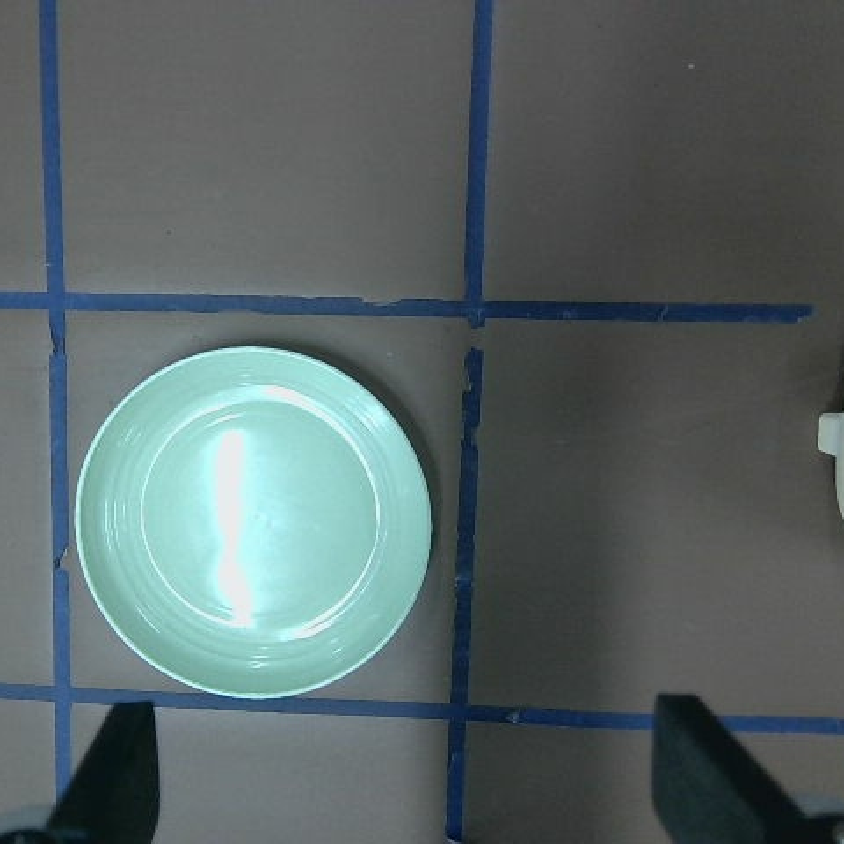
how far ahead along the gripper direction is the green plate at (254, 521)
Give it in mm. 316
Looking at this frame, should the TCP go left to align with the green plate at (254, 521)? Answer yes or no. yes
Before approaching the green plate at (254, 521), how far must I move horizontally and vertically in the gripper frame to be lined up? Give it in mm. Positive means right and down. (-60, 33)
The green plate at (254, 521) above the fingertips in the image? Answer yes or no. yes
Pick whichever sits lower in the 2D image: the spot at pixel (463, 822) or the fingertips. the spot at pixel (463, 822)
